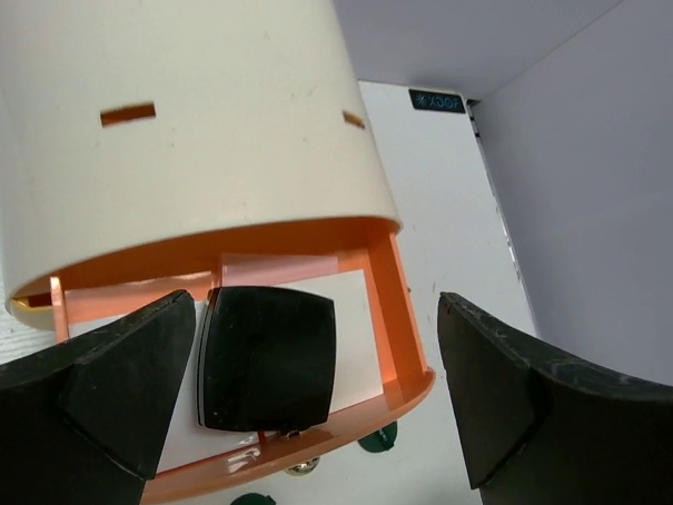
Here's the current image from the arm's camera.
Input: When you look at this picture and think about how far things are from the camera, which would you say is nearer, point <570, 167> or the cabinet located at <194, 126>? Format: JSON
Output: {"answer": "cabinet located at <194, 126>"}
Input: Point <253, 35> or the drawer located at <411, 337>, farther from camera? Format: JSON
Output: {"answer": "drawer located at <411, 337>"}
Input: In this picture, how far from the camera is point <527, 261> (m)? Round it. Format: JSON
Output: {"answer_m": 0.69}
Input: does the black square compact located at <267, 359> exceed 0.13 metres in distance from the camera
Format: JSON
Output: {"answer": true}
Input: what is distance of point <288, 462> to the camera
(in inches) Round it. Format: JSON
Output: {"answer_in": 7}
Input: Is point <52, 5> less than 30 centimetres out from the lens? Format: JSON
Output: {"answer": true}
